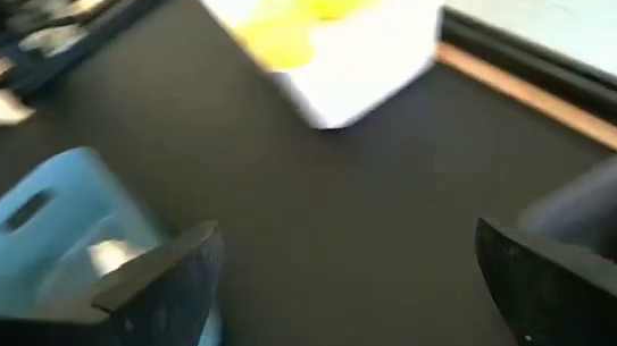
Report the depth value at the surface at (134, 28). (Unit: centimeters) Return JSON.
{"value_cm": 55.9}

In this picture, how far from the camera is the surface at (572, 59) (centimeters)? Return JSON.
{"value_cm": 26.5}

Is the camera closer to the surface at (201, 70) than to the surface at (63, 204)? Return JSON.
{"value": false}

Say the depth of the surface at (97, 33). (Unit: centimeters) Return JSON.
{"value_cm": 55.9}

is the surface at (13, 208) nearer to camera compared to the surface at (457, 271)
Return JSON.
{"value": false}

How much distance lies between the surface at (457, 271) and the surface at (201, 70), point to point (centimeters)? Return JSON.
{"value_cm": 35.5}

